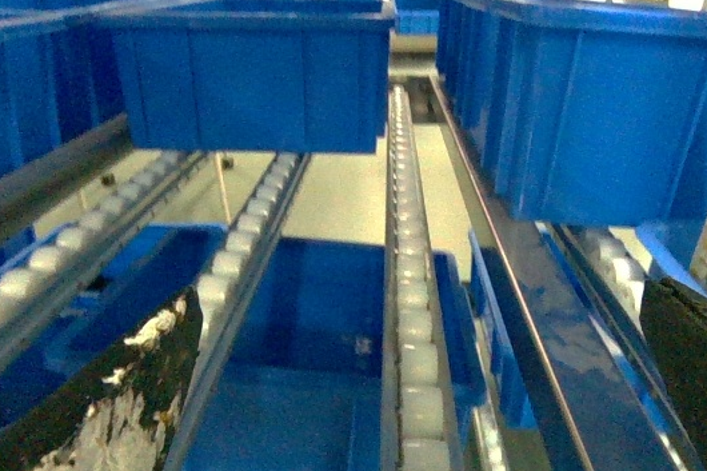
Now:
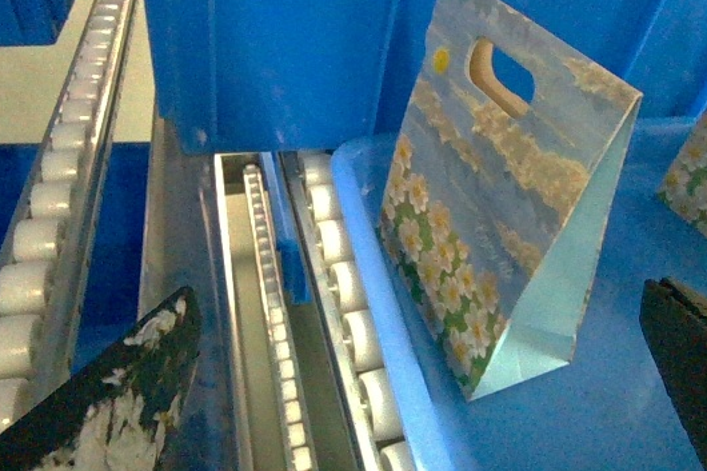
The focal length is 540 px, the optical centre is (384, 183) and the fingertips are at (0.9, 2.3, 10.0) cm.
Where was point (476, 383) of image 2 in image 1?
out of view
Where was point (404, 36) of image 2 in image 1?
[702, 137]
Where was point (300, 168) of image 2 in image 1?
[595, 247]
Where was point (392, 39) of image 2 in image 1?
[691, 138]
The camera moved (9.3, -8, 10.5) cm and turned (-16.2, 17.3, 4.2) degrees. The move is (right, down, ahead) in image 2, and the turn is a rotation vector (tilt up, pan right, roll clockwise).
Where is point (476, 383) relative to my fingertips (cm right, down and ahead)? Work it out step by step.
In image 1: out of view, so can't triangulate
Depth ≈ 23.8 cm
Right of the camera = (x − centre x) × depth / focal length = (476 − 384) × 23.8 / 540 = 4.1 cm
Down from the camera = (y − centre y) × depth / focal length = (383 − 183) × 23.8 / 540 = 8.8 cm
From the fingertips = (right, down, depth) − fingertips = (4.1, 8.8, 23.8) − (0.9, 2.3, 10.0) = (3.2, 6.5, 13.8) cm
Between the fingers? no
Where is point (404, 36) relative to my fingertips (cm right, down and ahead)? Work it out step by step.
In image 1: (702, 137)
Lens distortion: small
Without the rotation = (702, 137) rotated by (16.2, -17.3, -4.2) degrees = (514, -27)
Parallax in x = 514 − 404 = 110 px
Pixels from centre = 514 − 384 = 130 px
Depth = (focal length × move right − pixels from centre × move ahead) / parallax = (540 × 9.3 − 130 × 10.5) / 110 = (5022 − 1365) / 110 = 3657 / 110 = 33.2 cm
Right of the camera = (x − centre x) × depth / focal length = (404 − 384) × 33.2 / 540 = 1.2 cm
Down from the camera = (y − centre y) × depth / focal length = (36 − 183) × 33.2 / 540 = -9.0 cm
From the fingertips = (right, down, depth) − fingertips = (1.2, -9.0, 33.2) − (0.9, 2.3, 10.0) = (0.3, -11.3, 23.2) cm
Between the fingers? no
